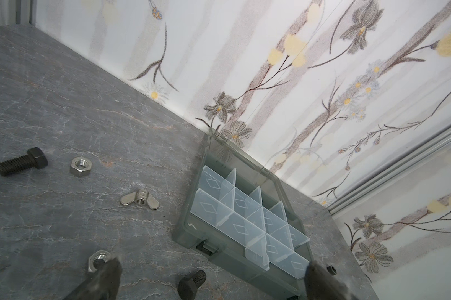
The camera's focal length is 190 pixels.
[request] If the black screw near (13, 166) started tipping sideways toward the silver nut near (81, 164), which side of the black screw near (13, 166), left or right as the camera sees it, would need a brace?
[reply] right
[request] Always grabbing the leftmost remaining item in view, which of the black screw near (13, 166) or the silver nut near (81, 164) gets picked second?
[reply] the silver nut
